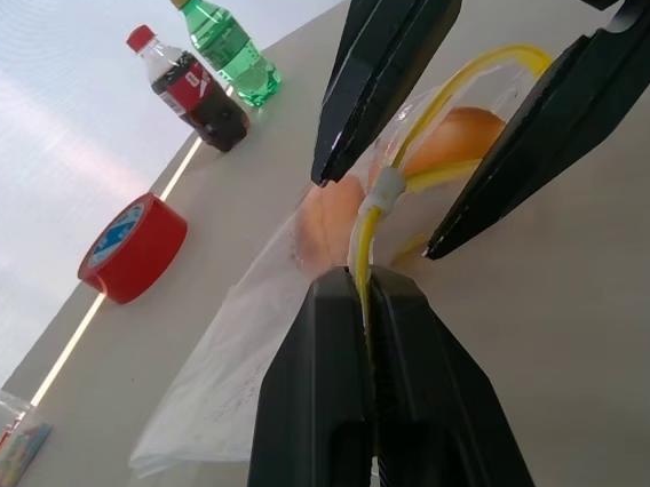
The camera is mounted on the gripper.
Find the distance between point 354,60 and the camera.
I'd say 8.8 centimetres.
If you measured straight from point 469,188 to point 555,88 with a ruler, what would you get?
About 2.5 centimetres, straight-line.
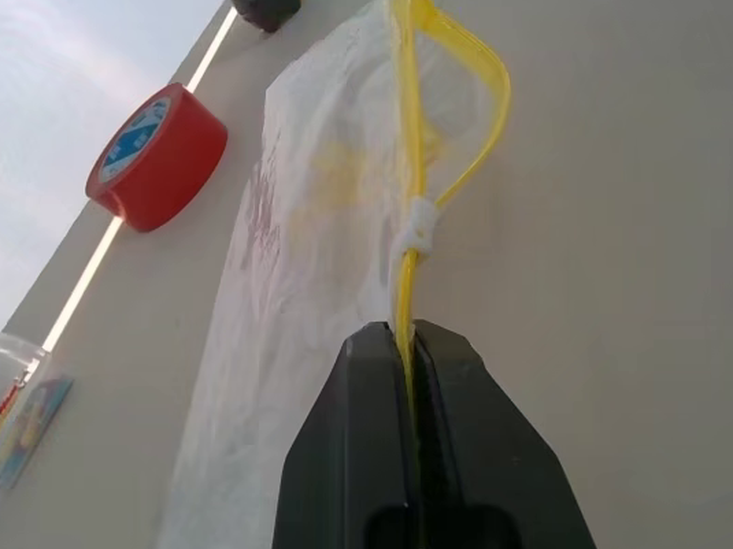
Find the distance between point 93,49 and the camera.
I'd say 67.1 centimetres.
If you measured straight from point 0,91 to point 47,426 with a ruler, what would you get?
About 48.3 centimetres, straight-line.
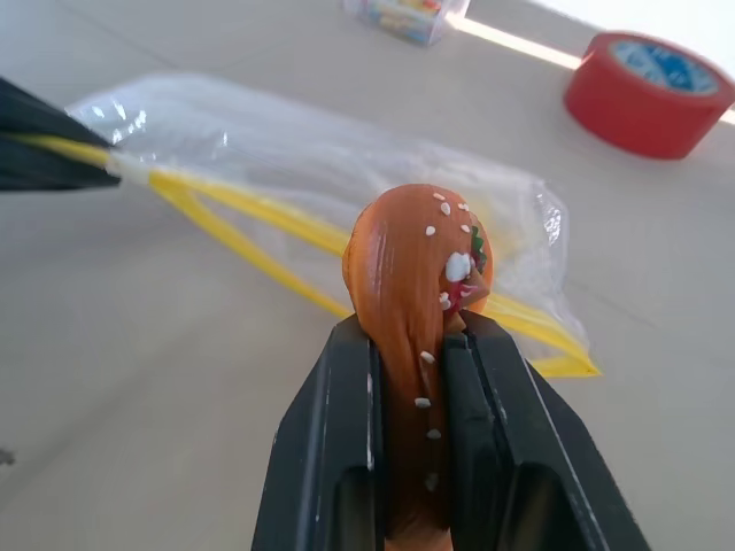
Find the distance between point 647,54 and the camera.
I'd say 34.9 centimetres.
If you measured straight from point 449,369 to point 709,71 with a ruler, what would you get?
About 41.3 centimetres, straight-line.
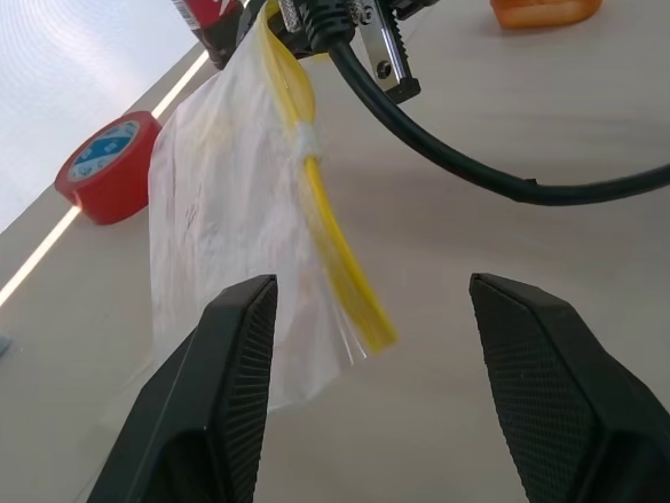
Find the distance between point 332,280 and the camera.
I'd say 12.2 centimetres.
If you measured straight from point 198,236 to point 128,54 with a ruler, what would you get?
About 63.2 centimetres, straight-line.
